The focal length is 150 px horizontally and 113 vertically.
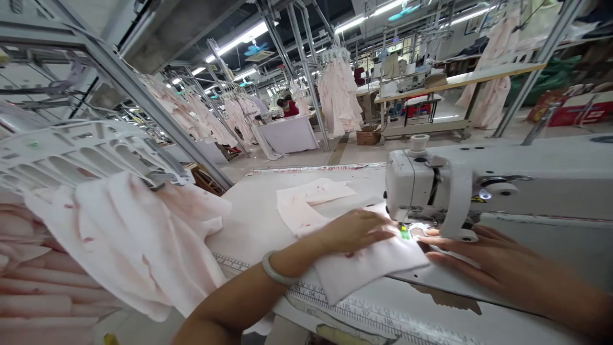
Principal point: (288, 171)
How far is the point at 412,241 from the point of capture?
266mm

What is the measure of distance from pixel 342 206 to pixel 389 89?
2.006 m

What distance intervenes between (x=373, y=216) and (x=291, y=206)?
0.653ft

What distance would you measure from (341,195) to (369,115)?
11.309 feet

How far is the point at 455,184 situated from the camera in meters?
0.119

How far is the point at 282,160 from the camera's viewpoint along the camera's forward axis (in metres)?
2.808

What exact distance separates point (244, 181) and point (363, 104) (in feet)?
10.882

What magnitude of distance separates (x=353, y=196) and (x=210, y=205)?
363 millimetres

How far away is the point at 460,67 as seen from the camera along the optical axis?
3899 mm

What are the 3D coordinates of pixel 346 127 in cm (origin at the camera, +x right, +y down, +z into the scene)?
(87.0, -86.4, 222.9)

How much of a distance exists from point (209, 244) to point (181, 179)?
0.301 metres

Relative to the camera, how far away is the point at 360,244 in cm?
24.9

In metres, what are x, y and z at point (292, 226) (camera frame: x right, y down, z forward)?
(0.010, 0.175, 0.362)

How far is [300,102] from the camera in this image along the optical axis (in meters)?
2.252

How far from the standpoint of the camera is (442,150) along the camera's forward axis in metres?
0.172

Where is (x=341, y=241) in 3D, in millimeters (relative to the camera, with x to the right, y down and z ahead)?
(91, 158, 254)

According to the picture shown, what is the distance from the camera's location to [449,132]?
1980mm

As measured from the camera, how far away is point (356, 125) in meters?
2.209
